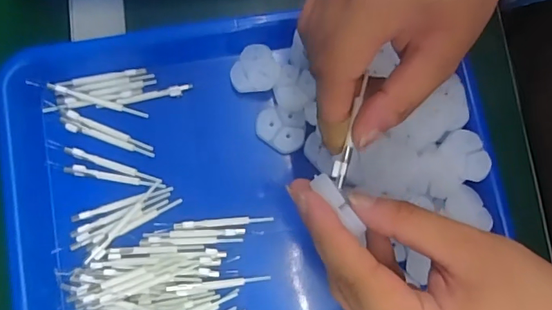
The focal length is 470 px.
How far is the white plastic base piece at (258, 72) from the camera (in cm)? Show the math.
Edges: (231, 68), (280, 68)
Actual size ~ 3.6 cm
Apparent size = 280 - 231 = 49 px
Distance = focal length * actual size / apparent size = 470 * 3.6 / 49 = 34.5 cm
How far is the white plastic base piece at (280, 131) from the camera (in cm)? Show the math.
Edges: (279, 107), (279, 153)
Actual size ~ 3.4 cm
Apparent size = 153 - 107 = 46 px
Distance = focal length * actual size / apparent size = 470 * 3.4 / 46 = 34.7 cm
